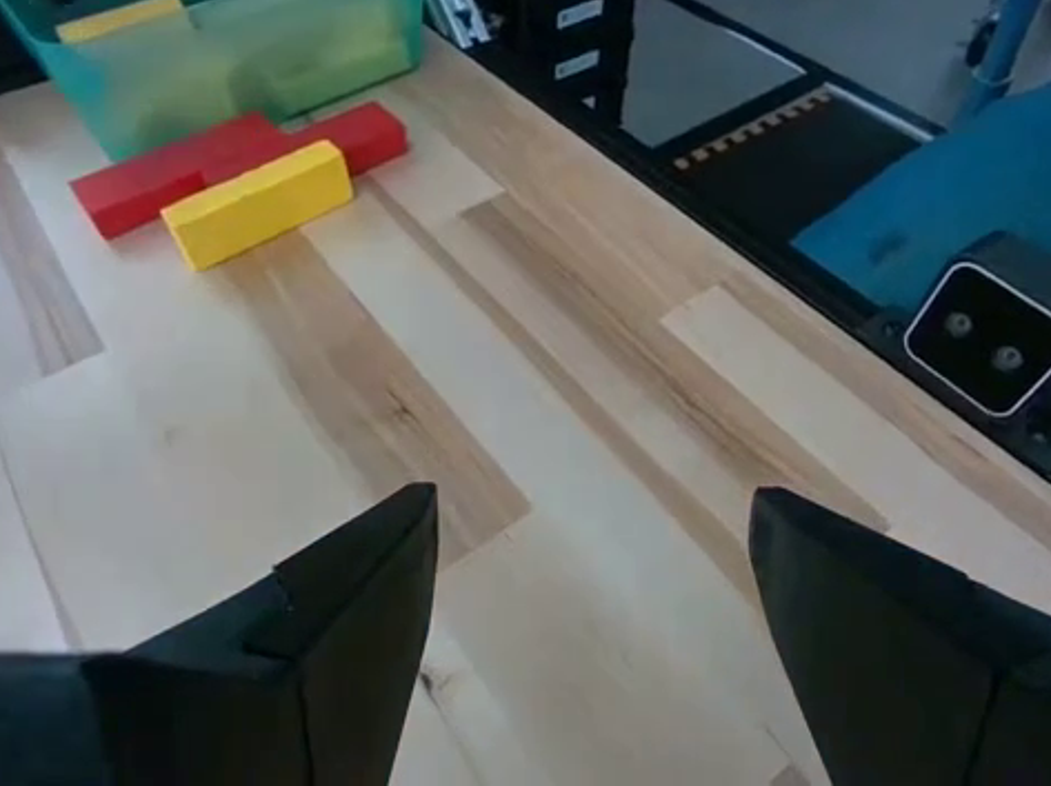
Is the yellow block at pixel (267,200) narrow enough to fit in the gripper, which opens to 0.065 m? yes
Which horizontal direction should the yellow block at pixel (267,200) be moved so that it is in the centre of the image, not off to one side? right
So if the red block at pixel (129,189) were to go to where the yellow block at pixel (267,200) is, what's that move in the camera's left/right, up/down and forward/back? 0.064 m right, 0.008 m down, 0.011 m back
